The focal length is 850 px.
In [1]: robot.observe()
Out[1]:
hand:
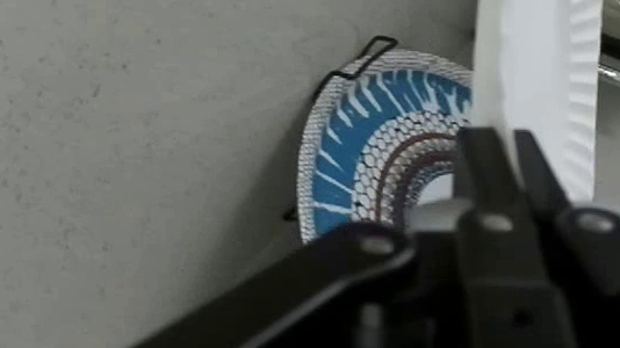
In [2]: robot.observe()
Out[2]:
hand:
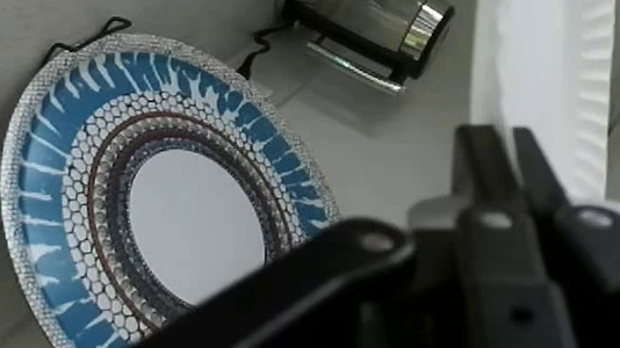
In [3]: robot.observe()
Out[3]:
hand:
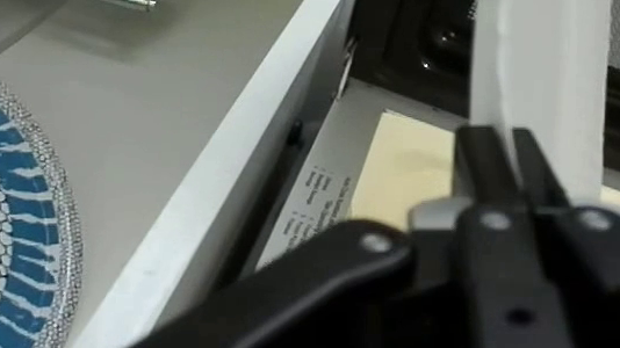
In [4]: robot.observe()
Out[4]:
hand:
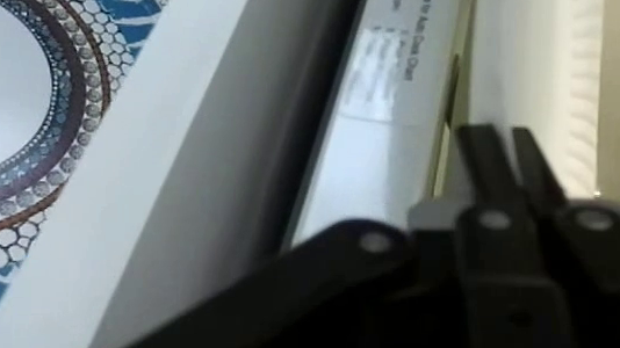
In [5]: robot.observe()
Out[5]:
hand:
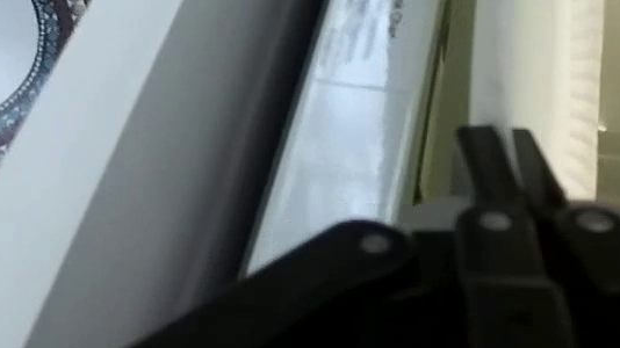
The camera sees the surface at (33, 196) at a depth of 15.2cm.
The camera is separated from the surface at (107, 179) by 15.5cm.
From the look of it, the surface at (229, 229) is 22.1cm from the camera.
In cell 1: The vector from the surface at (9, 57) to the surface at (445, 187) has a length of 51.7cm.
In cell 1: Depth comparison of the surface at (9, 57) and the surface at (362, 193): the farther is the surface at (362, 193).
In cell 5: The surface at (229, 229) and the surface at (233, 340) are 12.0cm apart.
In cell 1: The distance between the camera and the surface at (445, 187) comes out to 79.7cm.
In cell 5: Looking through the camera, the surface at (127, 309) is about 16.8cm away.
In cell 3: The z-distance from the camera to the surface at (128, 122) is 101.6cm.
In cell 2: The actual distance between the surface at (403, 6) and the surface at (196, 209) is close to 55.0cm.
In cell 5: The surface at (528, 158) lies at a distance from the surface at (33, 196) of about 8.7cm.
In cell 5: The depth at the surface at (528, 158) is 15.0cm.
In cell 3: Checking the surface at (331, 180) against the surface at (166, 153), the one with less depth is the surface at (331, 180).
